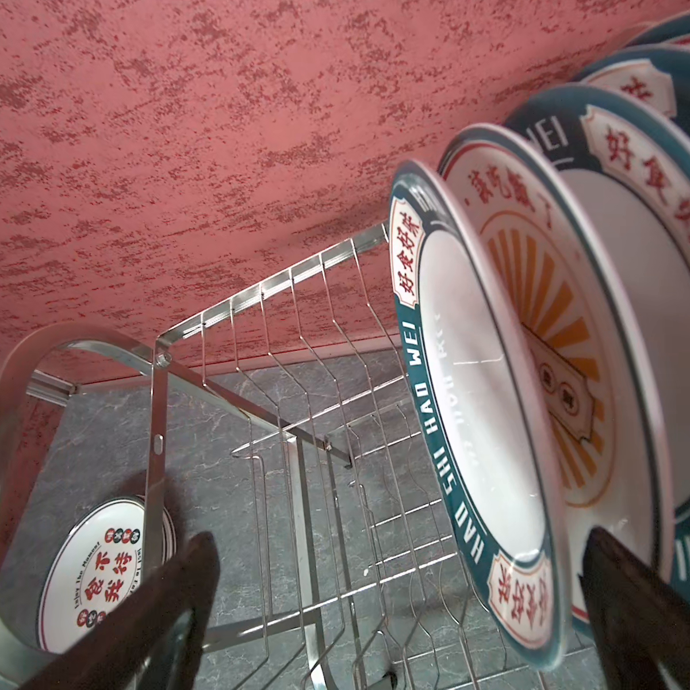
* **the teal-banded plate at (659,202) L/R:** right
